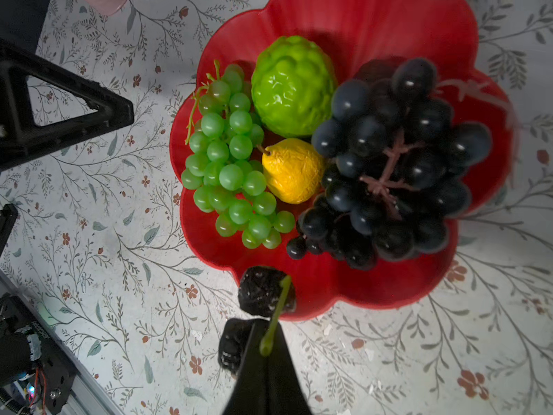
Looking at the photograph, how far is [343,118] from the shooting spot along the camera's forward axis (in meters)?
0.114

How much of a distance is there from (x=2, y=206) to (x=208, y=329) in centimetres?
48.3

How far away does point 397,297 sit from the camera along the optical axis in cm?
15.3

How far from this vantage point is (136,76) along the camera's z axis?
314mm

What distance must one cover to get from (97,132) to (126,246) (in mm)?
200

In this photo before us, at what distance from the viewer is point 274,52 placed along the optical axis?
165mm

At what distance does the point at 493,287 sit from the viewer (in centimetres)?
17.7

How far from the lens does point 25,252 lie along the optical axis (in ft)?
1.259

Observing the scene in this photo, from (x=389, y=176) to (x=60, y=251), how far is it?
1.518 feet

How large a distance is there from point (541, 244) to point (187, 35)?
0.392 metres

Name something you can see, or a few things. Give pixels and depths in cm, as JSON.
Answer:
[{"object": "fruit bowl", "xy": [362, 287], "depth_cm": 16.7}]

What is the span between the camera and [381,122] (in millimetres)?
105

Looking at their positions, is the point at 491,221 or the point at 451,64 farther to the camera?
the point at 491,221

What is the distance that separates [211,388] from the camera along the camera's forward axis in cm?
25.0

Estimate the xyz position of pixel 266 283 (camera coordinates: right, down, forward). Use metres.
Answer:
(-0.005, 0.033, 0.111)

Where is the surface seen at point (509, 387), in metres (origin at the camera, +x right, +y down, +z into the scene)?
(0.163, 0.118, 0.172)

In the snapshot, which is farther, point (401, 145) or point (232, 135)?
point (232, 135)

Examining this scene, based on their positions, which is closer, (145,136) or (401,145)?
(401,145)
